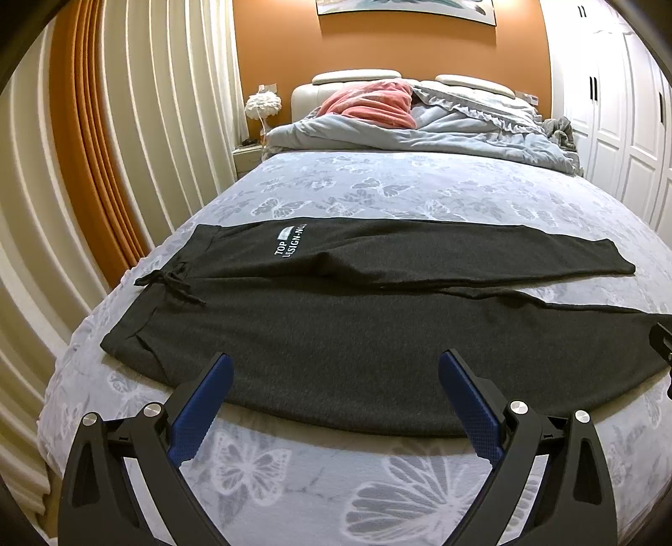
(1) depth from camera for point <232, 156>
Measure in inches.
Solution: 65.7 in
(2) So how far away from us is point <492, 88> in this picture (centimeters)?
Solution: 121.1 cm
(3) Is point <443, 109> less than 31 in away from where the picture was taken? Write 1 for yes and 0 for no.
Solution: 0
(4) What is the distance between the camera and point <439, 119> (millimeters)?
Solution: 1105 mm
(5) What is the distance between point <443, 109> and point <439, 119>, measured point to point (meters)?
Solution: 0.090 m
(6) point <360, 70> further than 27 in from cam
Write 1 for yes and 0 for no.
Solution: 1
